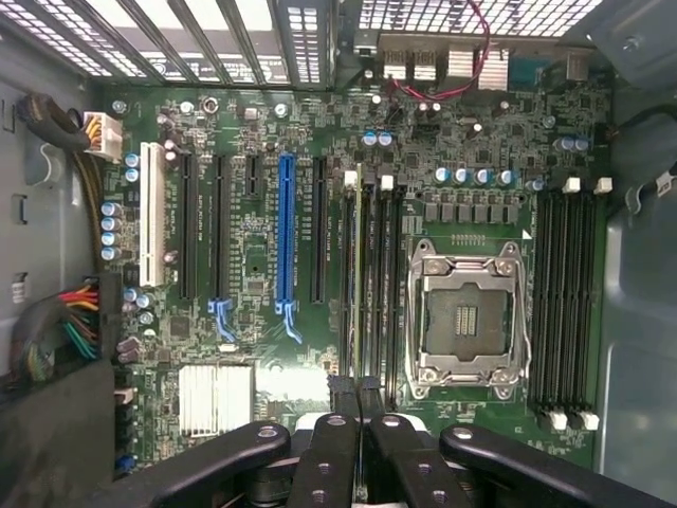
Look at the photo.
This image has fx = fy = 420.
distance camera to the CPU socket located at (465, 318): 27 centimetres
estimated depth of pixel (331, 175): 26 centimetres
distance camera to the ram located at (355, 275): 26 centimetres
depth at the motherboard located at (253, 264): 27 centimetres
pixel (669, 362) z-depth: 22 centimetres
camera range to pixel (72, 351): 23 centimetres
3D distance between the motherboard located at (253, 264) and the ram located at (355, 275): 7 centimetres
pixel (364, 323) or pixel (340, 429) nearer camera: Pixel (340, 429)
